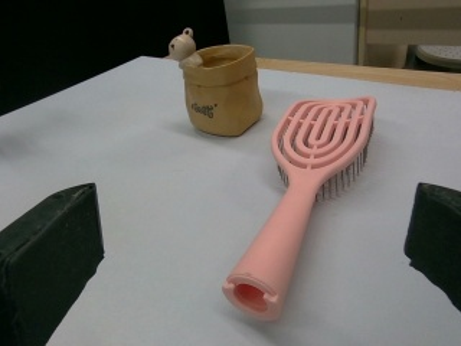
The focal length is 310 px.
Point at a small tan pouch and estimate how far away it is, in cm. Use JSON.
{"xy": [222, 90], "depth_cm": 30.2}
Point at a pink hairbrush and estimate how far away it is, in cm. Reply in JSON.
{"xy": [311, 179], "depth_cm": 21.5}
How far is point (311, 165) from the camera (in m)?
0.225
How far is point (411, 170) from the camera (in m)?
0.237
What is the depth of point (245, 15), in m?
1.553
